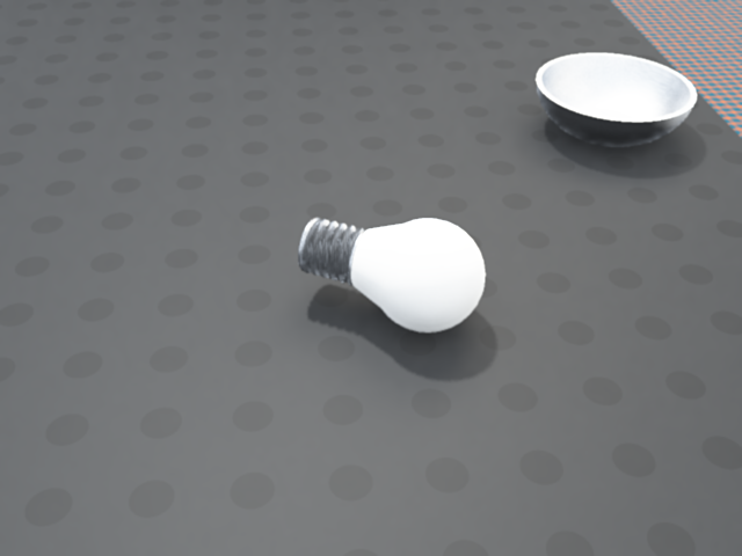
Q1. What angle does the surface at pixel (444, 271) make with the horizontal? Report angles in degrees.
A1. 49

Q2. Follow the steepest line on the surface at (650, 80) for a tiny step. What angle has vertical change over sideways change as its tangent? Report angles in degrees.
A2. 67

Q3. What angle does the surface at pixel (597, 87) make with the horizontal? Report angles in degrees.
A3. 47

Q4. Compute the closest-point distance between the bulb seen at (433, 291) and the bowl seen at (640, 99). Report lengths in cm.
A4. 14.4

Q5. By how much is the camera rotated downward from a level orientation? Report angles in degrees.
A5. 38

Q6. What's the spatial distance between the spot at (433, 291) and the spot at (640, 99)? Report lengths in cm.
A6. 26.6

